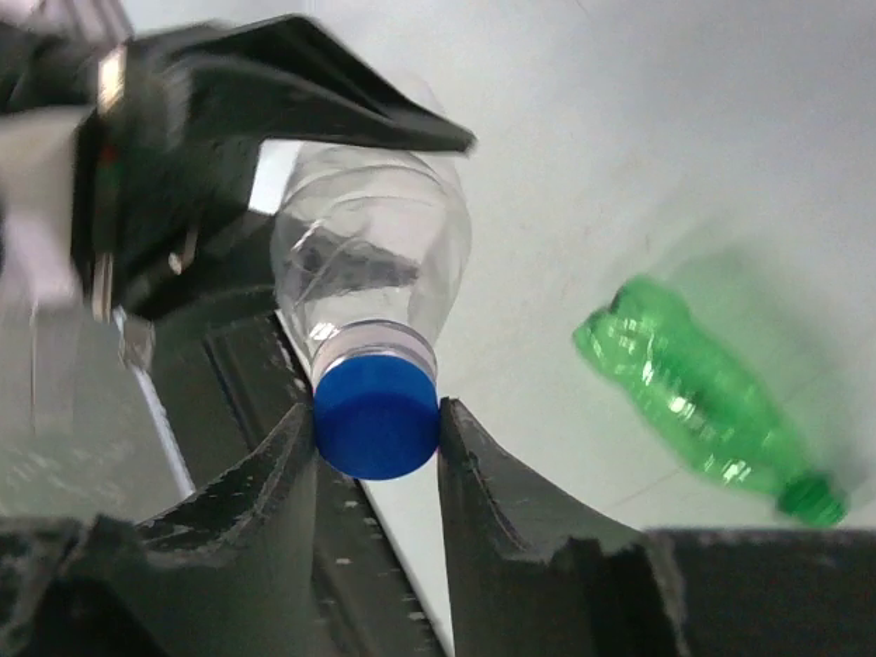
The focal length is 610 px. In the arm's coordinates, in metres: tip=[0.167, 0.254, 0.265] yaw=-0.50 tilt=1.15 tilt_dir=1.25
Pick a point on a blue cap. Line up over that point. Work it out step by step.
Blue cap: pixel (378, 420)
Spot straight below the gripper: (534, 450)
Gap right in the image ≈ 0.008 m (as if seen from straight overhead; perspective puts the point's pixel left of the landing spot)
Gap up in the image ≈ -0.004 m
Image right, in the arm's axes = (cos(yaw), sin(yaw)) = (cos(-0.50), sin(-0.50)) = (0.878, -0.479)
Image up, in the arm's axes = (-sin(yaw), cos(yaw)) = (0.479, 0.878)
Move = gap right × image right + gap up × image up = 0.008 × (0.878, -0.479) + (-0.004) × (0.479, 0.878) = (0.005, -0.007) m
Goal = tip + move = (0.167, 0.254) + (0.005, -0.007) = (0.172, 0.247) m
Length of the move = √(0.005² + (-0.007)²) = 0.009 m
Lined up before the move (within 0.02 m)? 0.009 < 0.02, so yes
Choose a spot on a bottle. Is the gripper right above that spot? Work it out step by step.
Bottle: pixel (705, 400)
Spot straight below the gripper: (534, 450)
Gap right in the image ≈ 0.095 m
Gap up in the image ≈ 0.021 m
Image right, in the arm's axes = (cos(yaw), sin(yaw)) = (cos(-0.50), sin(-0.50)) = (0.878, -0.479)
Image up, in the arm's axes = (-sin(yaw), cos(yaw)) = (0.479, 0.878)
Move = gap right × image right + gap up × image up = 0.095 × (0.878, -0.479) + 0.021 × (0.479, 0.878) = (0.093, -0.027) m
Goal = tip + move = (0.167, 0.254) + (0.093, -0.027) = (0.260, 0.227) m
Length of the move = √(0.093² + (-0.027)²) = 0.097 m
Lined up (within 0.02 m)? 0.097 ≥ 0.02, so no
